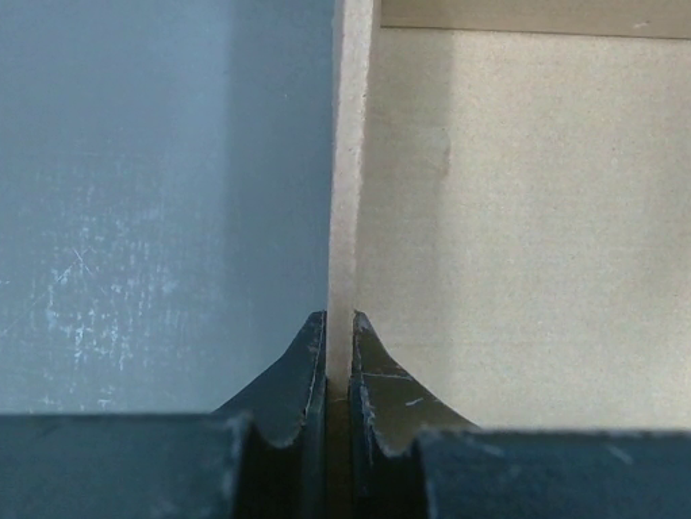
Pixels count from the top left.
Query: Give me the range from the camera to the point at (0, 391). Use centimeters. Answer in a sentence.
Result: The z-distance from the camera to the point at (0, 391) is 15.7 cm.
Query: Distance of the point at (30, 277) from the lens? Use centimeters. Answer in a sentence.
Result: The estimated depth of the point at (30, 277) from the camera is 15.6 cm.
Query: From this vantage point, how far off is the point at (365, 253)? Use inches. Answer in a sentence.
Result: From the viewpoint of this photo, the point at (365, 253) is 6.3 in away.
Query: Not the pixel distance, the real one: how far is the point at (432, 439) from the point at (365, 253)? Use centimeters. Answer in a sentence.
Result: The real-world distance between the point at (432, 439) and the point at (365, 253) is approximately 12.9 cm.
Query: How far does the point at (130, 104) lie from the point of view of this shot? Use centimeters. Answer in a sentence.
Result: From the viewpoint of this photo, the point at (130, 104) is 15.7 cm away.
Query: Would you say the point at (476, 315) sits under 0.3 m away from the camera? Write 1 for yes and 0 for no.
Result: 1
